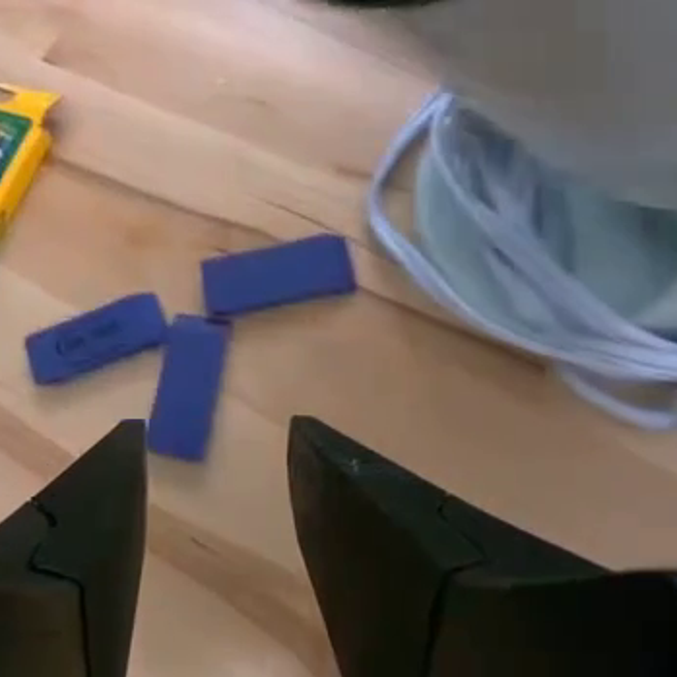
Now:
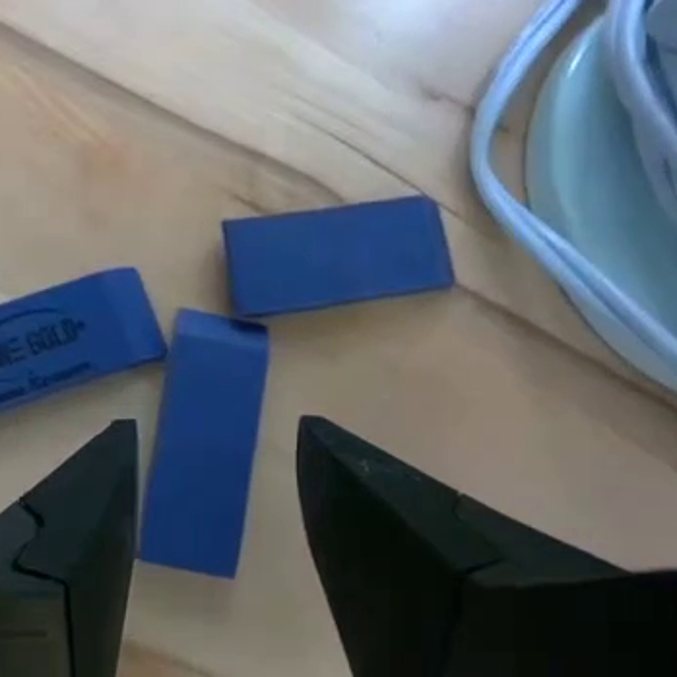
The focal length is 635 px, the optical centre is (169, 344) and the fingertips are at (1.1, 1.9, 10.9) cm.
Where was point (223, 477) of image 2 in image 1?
[198, 407]
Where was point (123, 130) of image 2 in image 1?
[149, 217]
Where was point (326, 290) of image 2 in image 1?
[262, 294]
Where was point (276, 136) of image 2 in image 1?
[239, 209]
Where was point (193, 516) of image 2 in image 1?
[178, 428]
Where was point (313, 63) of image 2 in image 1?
[263, 163]
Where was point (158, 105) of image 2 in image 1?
[169, 201]
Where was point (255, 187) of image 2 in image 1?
[226, 240]
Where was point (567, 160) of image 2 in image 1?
[420, 203]
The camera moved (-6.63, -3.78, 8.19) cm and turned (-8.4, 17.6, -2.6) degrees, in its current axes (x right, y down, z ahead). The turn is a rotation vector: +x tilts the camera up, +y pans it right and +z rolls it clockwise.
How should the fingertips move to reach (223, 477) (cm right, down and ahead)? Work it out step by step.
Match in image 1: (198, 407)
Lens distortion: small
Without the rotation = (198, 407) rotated by (8.4, -17.6, 2.6) degrees = (-2, 310)
Disparity in x = -2 - 223 = -225 px
Pixels from centre = -2 - 169 = -171 px
Depth = (focal length × move right - pixels from centre × move ahead) / disparity = (635 × (-6.63) - (-171) × 8.19) / (-225) = (-4210.05 - (-1400.49)) / (-225) = -2809.56 / (-225) = 12.5 cm
Right of the camera = (x - centre x) × depth / focal length = (223 - 169) × 12.5 / 635 = 1.1 cm
Down from the camera = (y - centre y) × depth / focal length = (477 - 344) × 12.5 / 635 = 2.6 cm
From the fingertips = (right, down, depth) - fingertips = (1.1, 2.6, 12.5) - (1.1, 1.9, 10.9) = (0.0, 0.7, 1.6) cm
Between the fingers? maybe
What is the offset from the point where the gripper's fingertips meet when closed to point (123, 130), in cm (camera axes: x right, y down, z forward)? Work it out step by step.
Match in image 1: (149, 217)
Lens distortion: small
Without the rotation = (149, 217) rotated by (8.4, -17.6, 2.6) degrees = (-52, 99)
Disparity in x = -52 - 123 = -175 px
Pixels from centre = -52 - 169 = -221 px
Depth = (focal length × move right - pixels from centre × move ahead) / disparity = (635 × (-6.63) - (-221) × 8.19) / (-175) = (-4210.05 - (-1809.99)) / (-175) = -2400.06 / (-175) = 13.7 cm
Right of the camera = (x - centre x) × depth / focal length = (123 - 169) × 13.7 / 635 = -1.0 cm
Down from the camera = (y - centre y) × depth / focal length = (130 - 344) × 13.7 / 635 = -4.6 cm
From the fingertips = (right, down, depth) - fingertips = (-1.0, -4.6, 13.7) - (1.1, 1.9, 10.9) = (-2.1, -6.5, 2.8) cm
Between the fingers? no
